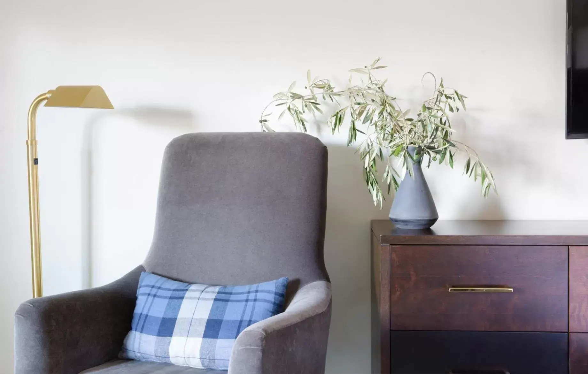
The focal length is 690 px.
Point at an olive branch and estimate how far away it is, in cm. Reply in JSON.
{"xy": [384, 127], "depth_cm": 242.6}
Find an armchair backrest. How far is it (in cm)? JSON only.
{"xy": [240, 210], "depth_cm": 242.6}
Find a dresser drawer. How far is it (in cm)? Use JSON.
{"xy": [480, 271], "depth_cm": 225.4}
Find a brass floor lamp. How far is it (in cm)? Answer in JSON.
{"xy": [53, 100], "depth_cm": 251.5}
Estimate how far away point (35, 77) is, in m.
2.882
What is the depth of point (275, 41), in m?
2.807
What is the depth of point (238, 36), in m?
2.820
